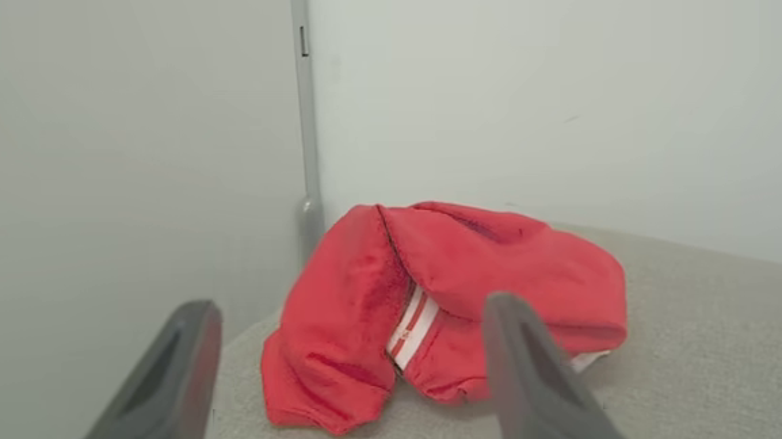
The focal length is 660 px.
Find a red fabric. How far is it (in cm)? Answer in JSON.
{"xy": [456, 251], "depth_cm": 35.6}
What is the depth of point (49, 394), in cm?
64.5
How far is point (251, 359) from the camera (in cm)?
40.1
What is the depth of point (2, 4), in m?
0.530
